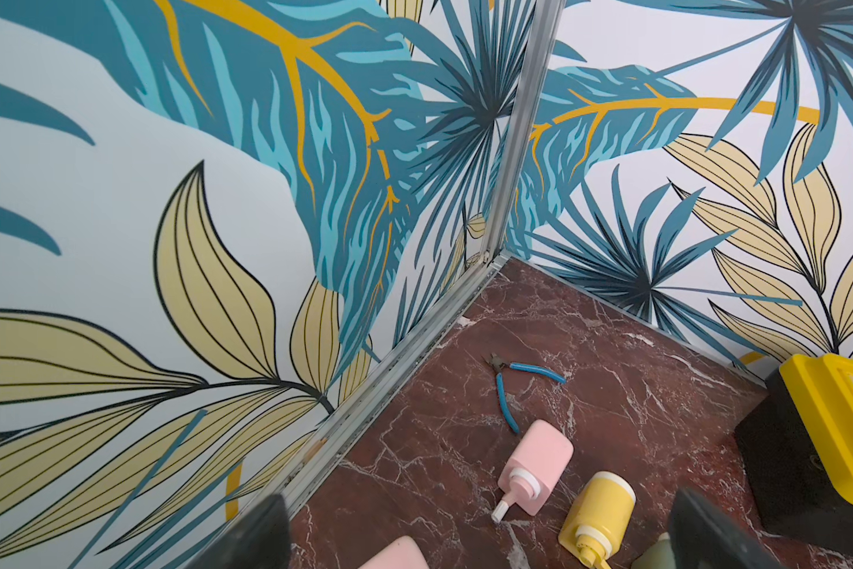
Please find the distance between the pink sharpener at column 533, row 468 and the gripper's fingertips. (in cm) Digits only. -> 34.9
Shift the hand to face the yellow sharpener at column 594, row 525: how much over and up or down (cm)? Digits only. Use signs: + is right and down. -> 11.2, 28.2
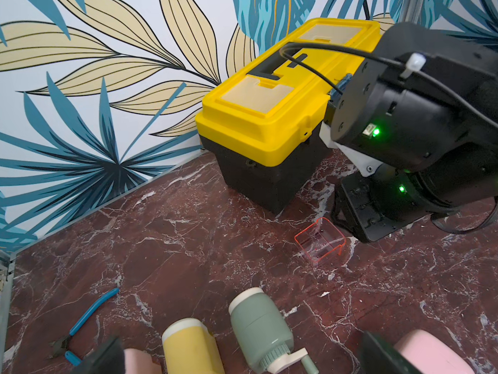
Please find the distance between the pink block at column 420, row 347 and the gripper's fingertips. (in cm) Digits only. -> 22.6
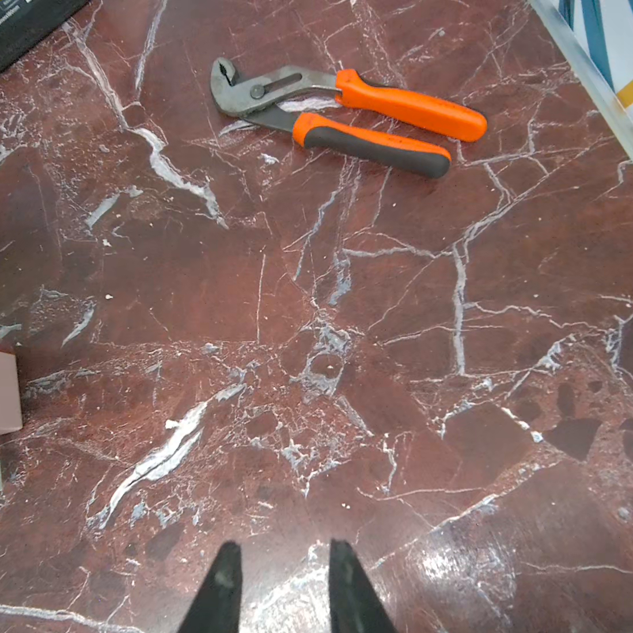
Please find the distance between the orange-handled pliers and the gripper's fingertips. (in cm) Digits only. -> 29.1
